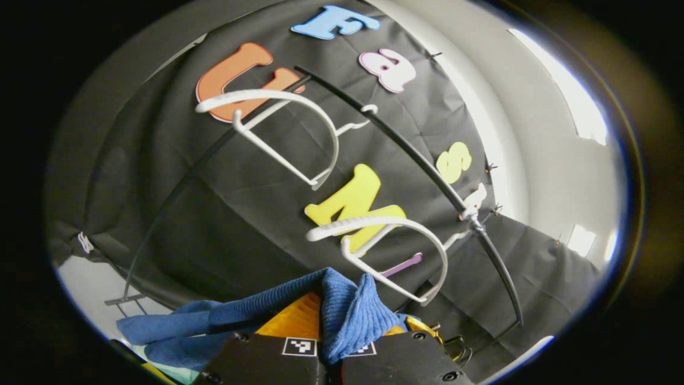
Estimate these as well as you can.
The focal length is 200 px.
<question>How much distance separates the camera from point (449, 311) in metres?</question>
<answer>0.849m</answer>
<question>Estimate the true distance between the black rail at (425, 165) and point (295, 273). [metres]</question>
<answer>0.645m</answer>
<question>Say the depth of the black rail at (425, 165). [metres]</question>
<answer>0.264m</answer>
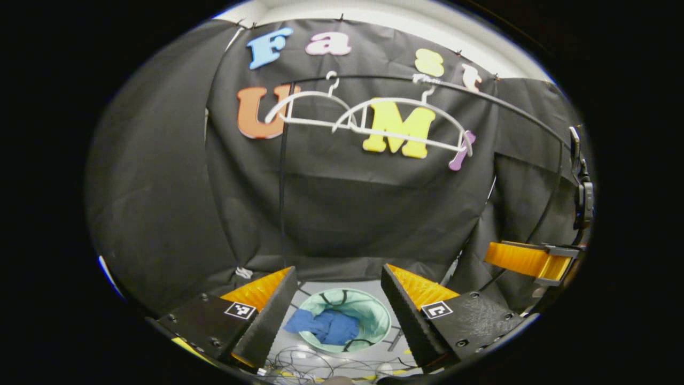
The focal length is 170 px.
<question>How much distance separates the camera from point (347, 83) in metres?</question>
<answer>0.586m</answer>
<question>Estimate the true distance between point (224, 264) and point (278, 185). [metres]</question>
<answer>0.630m</answer>
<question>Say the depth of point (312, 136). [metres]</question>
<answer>0.682m</answer>
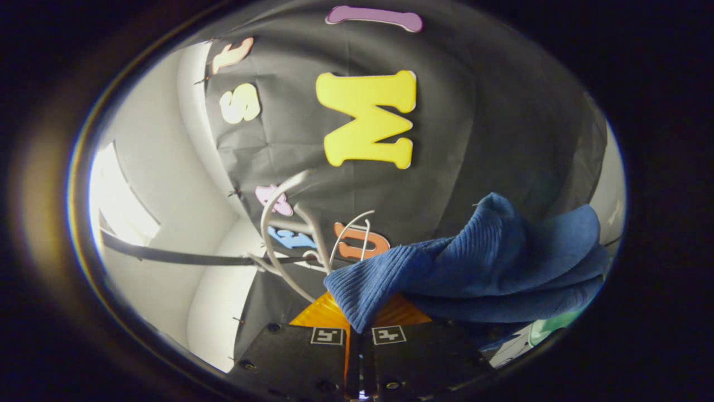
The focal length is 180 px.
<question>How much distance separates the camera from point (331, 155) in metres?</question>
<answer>0.599m</answer>
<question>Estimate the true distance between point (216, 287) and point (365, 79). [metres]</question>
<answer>2.434m</answer>
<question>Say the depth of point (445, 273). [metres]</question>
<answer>0.112m</answer>
